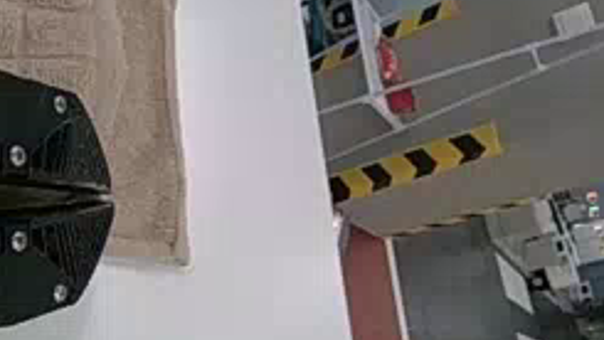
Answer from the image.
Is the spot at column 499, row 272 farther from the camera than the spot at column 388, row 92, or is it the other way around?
the spot at column 499, row 272
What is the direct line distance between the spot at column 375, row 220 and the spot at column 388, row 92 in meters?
approx. 0.90 meters
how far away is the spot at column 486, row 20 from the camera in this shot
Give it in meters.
approx. 2.20 meters
